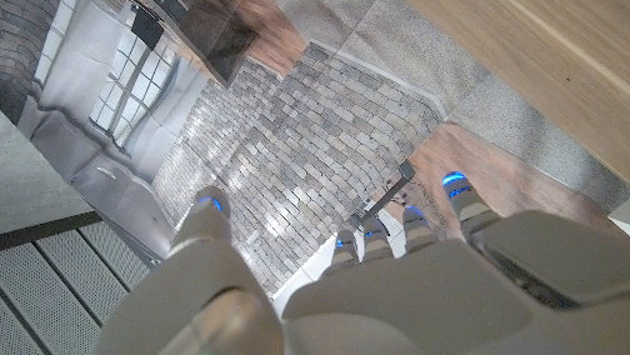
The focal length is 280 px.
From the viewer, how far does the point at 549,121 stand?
0.470 metres

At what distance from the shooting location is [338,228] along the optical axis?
598 mm

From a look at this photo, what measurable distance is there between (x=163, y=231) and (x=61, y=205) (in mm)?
1132

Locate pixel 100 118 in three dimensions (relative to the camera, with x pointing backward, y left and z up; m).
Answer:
(-0.711, 0.568, 0.144)

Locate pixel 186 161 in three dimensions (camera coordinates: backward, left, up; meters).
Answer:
(-0.664, 0.315, 0.034)

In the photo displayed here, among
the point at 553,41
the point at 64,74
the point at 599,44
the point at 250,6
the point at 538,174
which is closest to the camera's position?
the point at 599,44

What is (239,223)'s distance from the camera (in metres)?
0.651

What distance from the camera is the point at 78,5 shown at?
0.663 meters

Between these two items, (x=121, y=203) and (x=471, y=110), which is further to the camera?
(x=121, y=203)

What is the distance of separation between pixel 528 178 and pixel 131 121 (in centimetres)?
85.4

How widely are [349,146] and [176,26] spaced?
457mm

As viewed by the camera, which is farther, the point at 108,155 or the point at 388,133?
the point at 108,155

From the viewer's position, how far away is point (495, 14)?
1.090ft

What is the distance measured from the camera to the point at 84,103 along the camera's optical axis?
714mm

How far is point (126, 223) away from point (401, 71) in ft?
2.525

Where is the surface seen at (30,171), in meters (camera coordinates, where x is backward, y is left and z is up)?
(-1.114, 1.205, 0.021)

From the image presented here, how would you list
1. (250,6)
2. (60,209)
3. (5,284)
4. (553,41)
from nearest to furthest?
(553,41) < (250,6) < (5,284) < (60,209)

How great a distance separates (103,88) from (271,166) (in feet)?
1.620

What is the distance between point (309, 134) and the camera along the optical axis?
0.579 meters

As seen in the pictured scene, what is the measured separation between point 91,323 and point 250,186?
1.170m

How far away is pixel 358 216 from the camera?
58.3 centimetres

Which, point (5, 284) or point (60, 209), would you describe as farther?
point (60, 209)

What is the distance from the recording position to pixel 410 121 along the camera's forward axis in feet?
1.746
